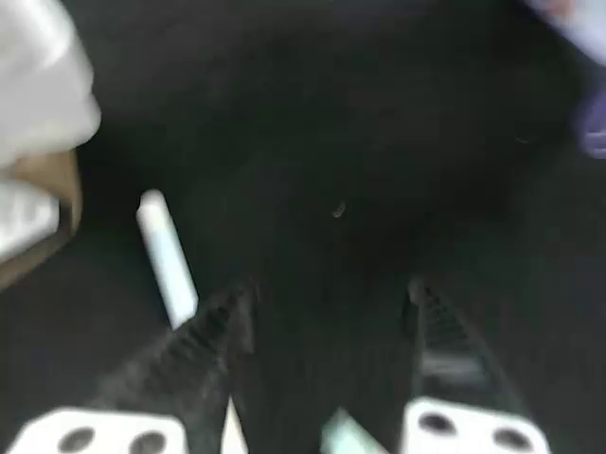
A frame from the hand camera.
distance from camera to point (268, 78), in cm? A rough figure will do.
24 cm
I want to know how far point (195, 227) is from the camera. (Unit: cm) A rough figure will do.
22 cm
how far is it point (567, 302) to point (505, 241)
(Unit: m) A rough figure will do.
0.06 m
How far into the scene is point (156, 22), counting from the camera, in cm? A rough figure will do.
24 cm
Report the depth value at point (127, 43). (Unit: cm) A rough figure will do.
23 cm
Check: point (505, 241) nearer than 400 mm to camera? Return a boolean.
true
